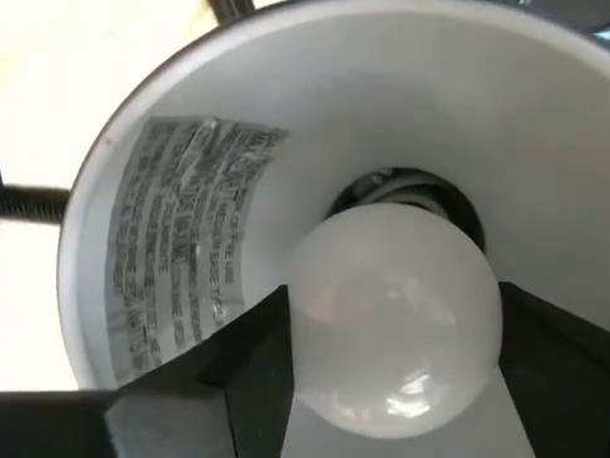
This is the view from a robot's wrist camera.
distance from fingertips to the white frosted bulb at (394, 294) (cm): 2.1
